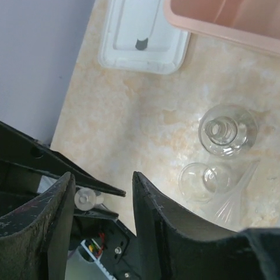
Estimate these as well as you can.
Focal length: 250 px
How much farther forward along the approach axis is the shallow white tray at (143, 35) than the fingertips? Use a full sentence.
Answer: The approach-axis offset between the TCP and the shallow white tray at (143, 35) is 0.408 meters.
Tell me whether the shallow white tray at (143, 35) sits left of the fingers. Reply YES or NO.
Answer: NO
